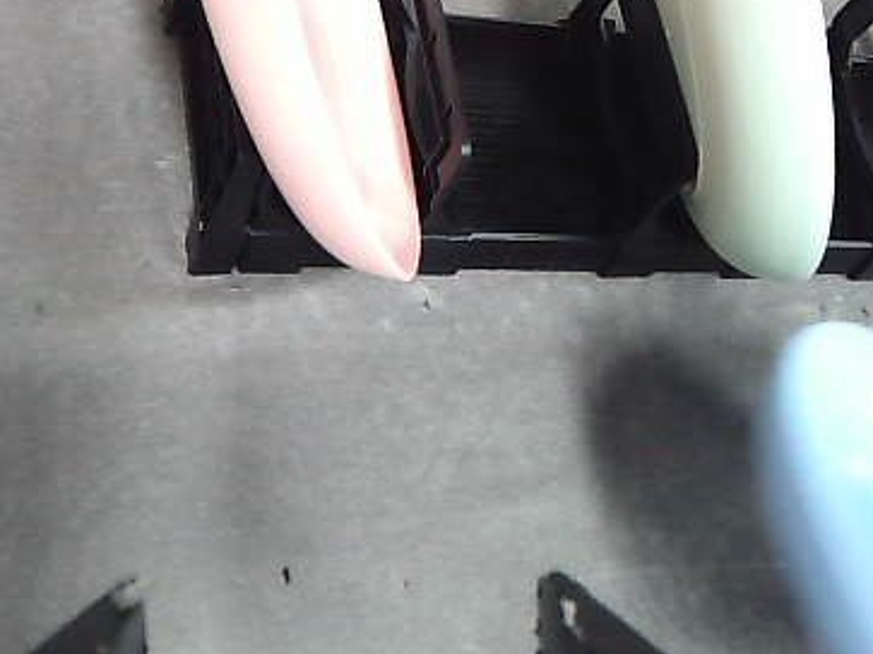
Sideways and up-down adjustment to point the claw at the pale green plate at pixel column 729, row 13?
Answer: right by 11.1 cm, up by 5.1 cm
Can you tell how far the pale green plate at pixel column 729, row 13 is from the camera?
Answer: approximately 31.8 cm
